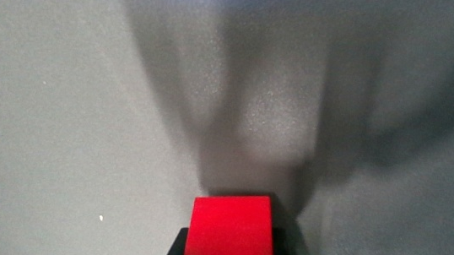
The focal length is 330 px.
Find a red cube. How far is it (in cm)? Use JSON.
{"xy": [229, 249], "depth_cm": 13.0}
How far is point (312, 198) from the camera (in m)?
0.15
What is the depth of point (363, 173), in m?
0.14
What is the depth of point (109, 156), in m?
0.15
